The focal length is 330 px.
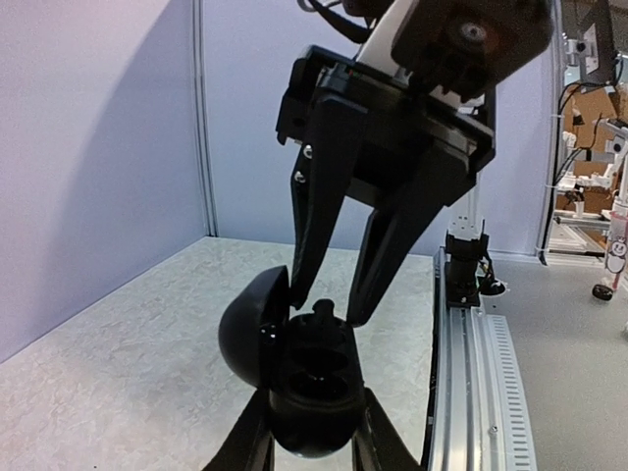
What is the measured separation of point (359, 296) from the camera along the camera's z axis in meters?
0.126

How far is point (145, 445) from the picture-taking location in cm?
31.8

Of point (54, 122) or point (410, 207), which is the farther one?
point (54, 122)

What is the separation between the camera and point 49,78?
0.494 metres

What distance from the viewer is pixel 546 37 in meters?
0.061

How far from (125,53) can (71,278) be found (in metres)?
0.560

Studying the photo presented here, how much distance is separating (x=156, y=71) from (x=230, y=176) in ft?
1.333

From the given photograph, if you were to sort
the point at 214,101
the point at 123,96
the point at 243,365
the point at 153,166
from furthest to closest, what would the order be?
the point at 214,101
the point at 153,166
the point at 123,96
the point at 243,365

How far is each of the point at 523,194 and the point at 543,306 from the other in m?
0.329

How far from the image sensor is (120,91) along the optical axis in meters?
0.687

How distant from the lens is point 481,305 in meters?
0.592

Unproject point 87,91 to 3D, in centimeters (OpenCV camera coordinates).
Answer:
(-50.6, -31.5, 59.6)

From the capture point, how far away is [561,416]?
0.308 metres

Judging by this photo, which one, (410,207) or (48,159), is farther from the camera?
(48,159)

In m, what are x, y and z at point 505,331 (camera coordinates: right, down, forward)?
(0.344, 0.178, 0.505)

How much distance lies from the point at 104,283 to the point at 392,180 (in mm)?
776

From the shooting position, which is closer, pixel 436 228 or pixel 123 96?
pixel 123 96

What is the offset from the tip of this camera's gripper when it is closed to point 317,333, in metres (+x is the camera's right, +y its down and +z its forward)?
(0.002, -0.020, 0.009)

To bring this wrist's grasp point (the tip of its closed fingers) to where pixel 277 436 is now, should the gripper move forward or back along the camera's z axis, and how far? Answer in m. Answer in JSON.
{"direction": "back", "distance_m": 0.022}

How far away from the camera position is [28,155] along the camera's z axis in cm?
48.3

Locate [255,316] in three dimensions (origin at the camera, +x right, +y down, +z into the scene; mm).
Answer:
(-15, 24, 89)

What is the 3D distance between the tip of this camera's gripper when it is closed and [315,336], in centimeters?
2.1

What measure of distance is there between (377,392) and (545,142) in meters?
0.732

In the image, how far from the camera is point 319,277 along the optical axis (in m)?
0.757

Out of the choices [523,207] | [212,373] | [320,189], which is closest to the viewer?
[320,189]

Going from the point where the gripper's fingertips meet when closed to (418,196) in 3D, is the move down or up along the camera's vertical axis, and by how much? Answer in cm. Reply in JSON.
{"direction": "up", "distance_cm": 6.6}

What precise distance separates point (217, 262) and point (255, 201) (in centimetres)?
26.1
